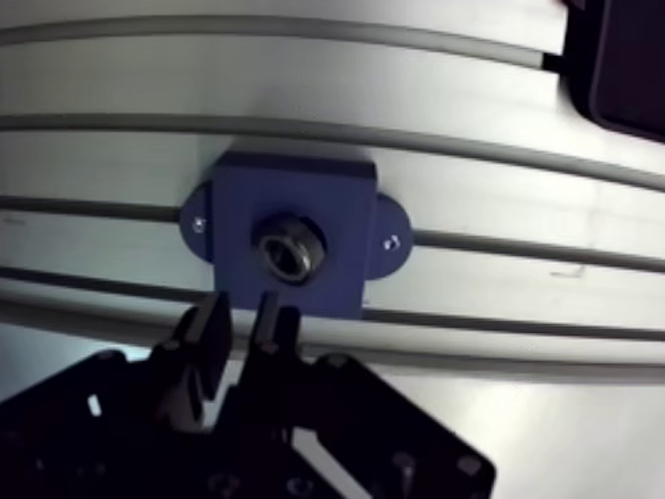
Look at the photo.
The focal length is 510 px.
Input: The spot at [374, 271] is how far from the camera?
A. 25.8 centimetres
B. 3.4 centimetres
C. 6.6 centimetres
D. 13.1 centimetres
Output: A. 25.8 centimetres
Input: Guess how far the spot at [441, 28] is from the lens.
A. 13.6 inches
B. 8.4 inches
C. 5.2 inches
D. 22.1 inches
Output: B. 8.4 inches
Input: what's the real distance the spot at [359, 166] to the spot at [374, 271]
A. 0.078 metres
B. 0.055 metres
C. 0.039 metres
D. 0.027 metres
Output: B. 0.055 metres
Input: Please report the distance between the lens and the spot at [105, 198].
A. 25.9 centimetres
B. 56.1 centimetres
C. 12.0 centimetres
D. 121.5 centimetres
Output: A. 25.9 centimetres
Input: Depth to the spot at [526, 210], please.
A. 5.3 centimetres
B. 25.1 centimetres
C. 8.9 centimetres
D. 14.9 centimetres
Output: B. 25.1 centimetres
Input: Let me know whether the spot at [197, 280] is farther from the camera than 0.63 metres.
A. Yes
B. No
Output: B. No
